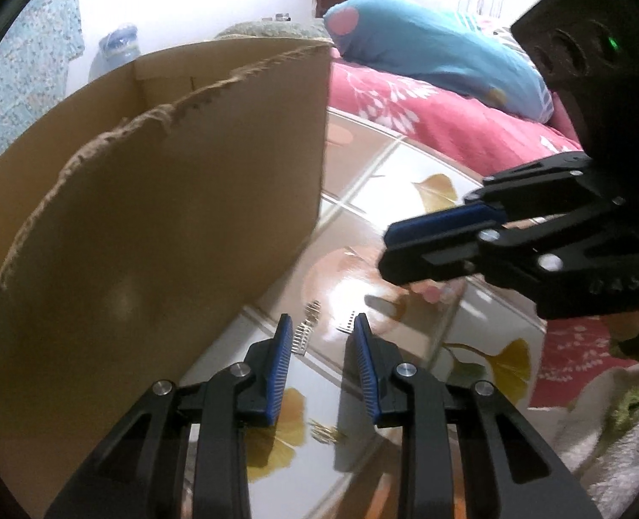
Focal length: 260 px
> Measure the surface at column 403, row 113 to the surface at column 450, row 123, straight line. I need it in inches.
About 2.3 in.
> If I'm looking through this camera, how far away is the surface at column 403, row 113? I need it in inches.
Roughly 10.6 in from the viewpoint.
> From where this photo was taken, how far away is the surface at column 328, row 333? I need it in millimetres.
130 mm.
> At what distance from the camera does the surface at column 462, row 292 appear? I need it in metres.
0.146 m from the camera.
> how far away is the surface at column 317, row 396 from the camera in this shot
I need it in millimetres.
I'd estimate 110 mm.
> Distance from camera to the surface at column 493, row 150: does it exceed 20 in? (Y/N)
N
